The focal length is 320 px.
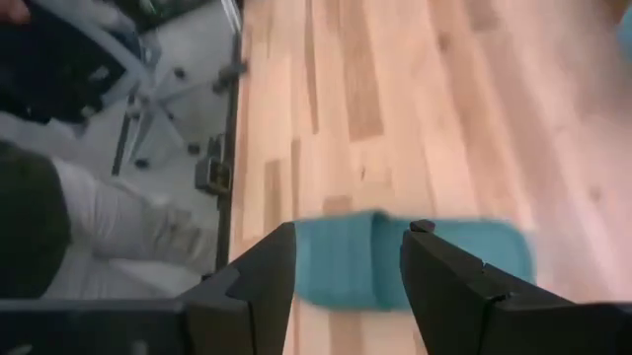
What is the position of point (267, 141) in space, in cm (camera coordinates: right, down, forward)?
(-7.4, -5.8, 48.9)

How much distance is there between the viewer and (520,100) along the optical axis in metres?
0.362

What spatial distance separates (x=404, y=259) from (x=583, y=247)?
300 millimetres

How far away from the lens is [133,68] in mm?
1359

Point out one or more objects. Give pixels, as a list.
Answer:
- person (59,227)

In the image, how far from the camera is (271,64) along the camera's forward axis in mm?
548

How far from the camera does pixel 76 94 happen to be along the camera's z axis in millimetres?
1288

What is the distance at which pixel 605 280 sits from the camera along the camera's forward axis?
280mm

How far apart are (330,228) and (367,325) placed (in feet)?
0.372

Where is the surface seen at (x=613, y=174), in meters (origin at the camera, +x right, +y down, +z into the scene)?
(0.287, -0.005, 0.304)

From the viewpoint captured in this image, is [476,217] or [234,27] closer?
[476,217]

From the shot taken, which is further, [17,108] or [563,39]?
[17,108]

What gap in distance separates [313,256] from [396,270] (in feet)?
0.280

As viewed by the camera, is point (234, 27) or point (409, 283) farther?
point (234, 27)

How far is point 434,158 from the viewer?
0.378 metres

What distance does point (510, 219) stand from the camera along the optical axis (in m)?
0.325

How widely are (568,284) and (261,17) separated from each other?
0.615 meters

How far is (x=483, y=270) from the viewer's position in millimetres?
69
